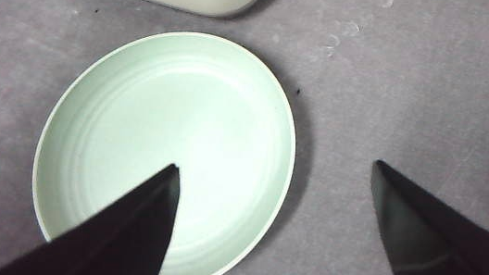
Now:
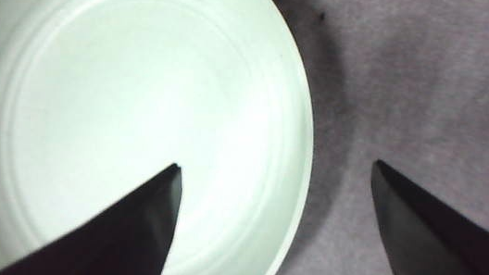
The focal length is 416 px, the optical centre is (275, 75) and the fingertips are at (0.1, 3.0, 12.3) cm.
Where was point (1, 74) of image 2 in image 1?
[83, 116]
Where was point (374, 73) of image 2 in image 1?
[327, 123]
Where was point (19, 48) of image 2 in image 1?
[99, 100]
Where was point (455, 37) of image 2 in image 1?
[369, 105]
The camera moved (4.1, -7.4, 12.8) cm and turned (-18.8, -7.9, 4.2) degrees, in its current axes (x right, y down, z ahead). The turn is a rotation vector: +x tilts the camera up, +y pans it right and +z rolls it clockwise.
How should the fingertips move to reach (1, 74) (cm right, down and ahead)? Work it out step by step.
Match in image 1: (83, 116)
Lens distortion: small
With the camera's turn undone = (83, 116) rotated by (18.8, 7.9, -4.2) degrees = (145, -9)
Disparity in x = 145 − 1 = 144 px
Pixels from centre = 145 − 275 = -130 px
Depth = (focal length × move right − pixels from centre × move ahead) / disparity = (416 × 4.1 − (-130) × 12.8) / 144 = (1705.6 − (-1664)) / 144 = 3369.6 / 144 = 23.4 cm
Right of the camera = (x − centre x) × depth / focal length = (1 − 275) × 23.4 / 416 = -15.4 cm
Down from the camera = (y − centre y) × depth / focal length = (74 − 75) × 23.4 / 416 = -0.1 cm
From the fingertips = (right, down, depth) − fingertips = (-15.4, -0.1, 23.4) − (0.1, 3.0, 12.3) = (-15.5, -3.1, 11.1) cm
If I closed now, would that point be between the fingertips? no
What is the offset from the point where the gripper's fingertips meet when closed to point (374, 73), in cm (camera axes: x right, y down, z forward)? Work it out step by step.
Match in image 1: (327, 123)
Lens distortion: small
With the camera's turn undone = (327, 123) rotated by (18.8, 7.9, -4.2) degrees = (387, -22)
Disparity in y = -22 − 73 = -95 px
Pixels from centre = -22 − 75 = -97 px
Depth = (focal length × move down − pixels from centre × move ahead) / disparity = (416 × (-7.4) − (-97) × 12.8) / (-95) = (-3078.4 − (-1241.6)) / (-95) = -1836.8 / (-95) = 19.3 cm
Right of the camera = (x − centre x) × depth / focal length = (374 − 275) × 19.3 / 416 = 4.6 cm
Down from the camera = (y − centre y) × depth / focal length = (73 − 75) × 19.3 / 416 = -0.1 cm
From the fingertips = (right, down, depth) − fingertips = (4.6, -0.1, 19.3) − (0.1, 3.0, 12.3) = (4.5, -3.1, 7.0) cm
If I closed now, would that point be between the fingertips? no
